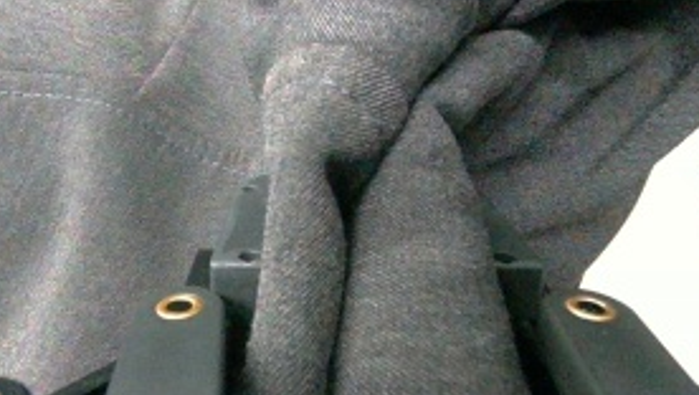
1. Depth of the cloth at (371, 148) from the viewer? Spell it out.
Eighty-three millimetres
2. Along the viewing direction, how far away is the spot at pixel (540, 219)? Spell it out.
One hundred fifteen millimetres
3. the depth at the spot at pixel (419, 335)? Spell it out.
Sixty-seven millimetres
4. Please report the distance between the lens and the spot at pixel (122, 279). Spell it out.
One hundred four millimetres
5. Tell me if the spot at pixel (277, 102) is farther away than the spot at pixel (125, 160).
No
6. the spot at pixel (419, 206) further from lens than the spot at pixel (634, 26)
No
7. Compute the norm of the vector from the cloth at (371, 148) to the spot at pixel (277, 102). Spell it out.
Seventeen millimetres
